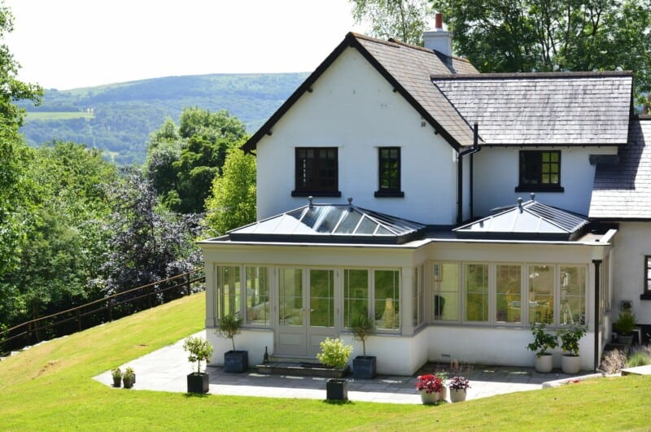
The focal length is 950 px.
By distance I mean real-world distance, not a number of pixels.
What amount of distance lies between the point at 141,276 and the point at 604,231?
21.3 metres

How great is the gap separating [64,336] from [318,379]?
17256mm

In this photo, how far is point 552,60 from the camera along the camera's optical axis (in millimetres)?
49531

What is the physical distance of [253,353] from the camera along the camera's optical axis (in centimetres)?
2488

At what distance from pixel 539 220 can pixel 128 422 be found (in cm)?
1157

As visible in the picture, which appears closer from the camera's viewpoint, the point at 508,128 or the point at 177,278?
the point at 508,128

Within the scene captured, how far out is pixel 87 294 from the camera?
141 feet

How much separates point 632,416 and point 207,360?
38.7 ft

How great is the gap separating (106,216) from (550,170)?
23.5 m

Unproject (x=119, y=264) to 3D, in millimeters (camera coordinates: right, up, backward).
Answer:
(-8981, -2090, -41250)

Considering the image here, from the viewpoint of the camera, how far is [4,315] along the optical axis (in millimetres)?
39781

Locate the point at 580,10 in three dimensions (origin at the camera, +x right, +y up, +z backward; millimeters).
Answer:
(13050, 10490, -48469)

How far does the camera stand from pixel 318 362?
24.4 meters

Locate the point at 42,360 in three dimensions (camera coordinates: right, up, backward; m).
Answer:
(-9.15, -4.66, -30.67)

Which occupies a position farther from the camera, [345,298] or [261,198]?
[261,198]

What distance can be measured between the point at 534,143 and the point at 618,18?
22697 mm

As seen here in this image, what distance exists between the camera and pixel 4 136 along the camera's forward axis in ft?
108

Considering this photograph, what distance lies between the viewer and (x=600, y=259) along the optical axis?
23.3 metres

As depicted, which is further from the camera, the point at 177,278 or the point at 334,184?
the point at 177,278

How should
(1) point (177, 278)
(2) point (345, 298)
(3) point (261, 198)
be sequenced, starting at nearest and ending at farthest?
(2) point (345, 298), (3) point (261, 198), (1) point (177, 278)

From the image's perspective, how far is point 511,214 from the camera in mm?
25094

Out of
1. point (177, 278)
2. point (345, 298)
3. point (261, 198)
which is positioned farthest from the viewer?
point (177, 278)

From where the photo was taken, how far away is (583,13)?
1912 inches
